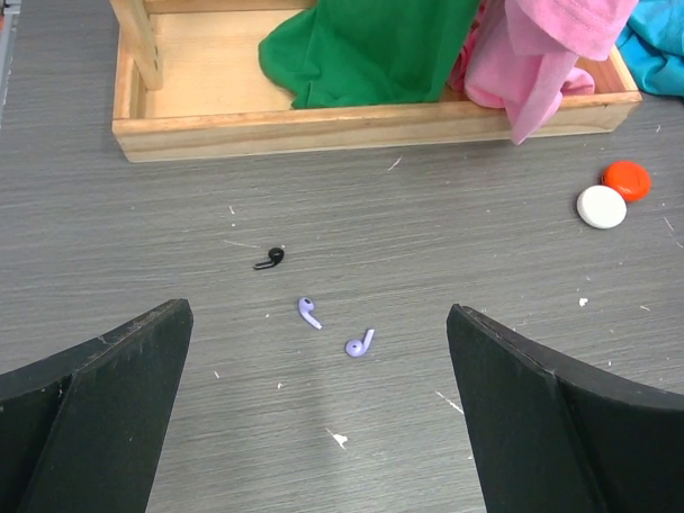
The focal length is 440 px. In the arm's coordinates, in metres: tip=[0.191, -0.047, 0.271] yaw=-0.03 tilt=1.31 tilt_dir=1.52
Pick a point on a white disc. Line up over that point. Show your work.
White disc: at (600, 205)
Spot straight below the gripper: (300, 402)
Offset right in the picture ≈ 0.315 m
Offset up in the picture ≈ 0.203 m
Picture right, in the arm's axes = (cos(yaw), sin(yaw)) = (cos(-0.03), sin(-0.03)) = (1.000, -0.030)
Picture up, in the arm's axes = (-sin(yaw), cos(yaw)) = (0.030, 1.000)
Move = offset right × picture right + offset up × picture up = 0.315 × (1.000, -0.030) + 0.203 × (0.030, 1.000) = (0.321, 0.194) m
New position = tip + move = (0.191, -0.047) + (0.321, 0.194) = (0.512, 0.147) m
Distance to move = √(0.321² + 0.194²) = 0.375 m
Lined up before moving (within 0.02 m)? 0.375 ≥ 0.02, so no
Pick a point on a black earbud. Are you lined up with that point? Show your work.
Black earbud: at (275, 253)
Spot straight below the gripper: (300, 402)
Offset right in the picture ≈ -0.028 m
Offset up in the picture ≈ 0.138 m
Picture right, in the arm's axes = (cos(yaw), sin(yaw)) = (cos(-0.03), sin(-0.03)) = (1.000, -0.030)
Picture up, in the arm's axes = (-sin(yaw), cos(yaw)) = (0.030, 1.000)
Move = offset right × picture right + offset up × picture up = -0.028 × (1.000, -0.030) + 0.138 × (0.030, 1.000) = (-0.024, 0.139) m
New position = tip + move = (0.191, -0.047) + (-0.024, 0.139) = (0.167, 0.092) m
Distance to move = √((-0.024)² + 0.139²) = 0.141 m
Lined up (within 0.02 m)? 0.141 ≥ 0.02, so no
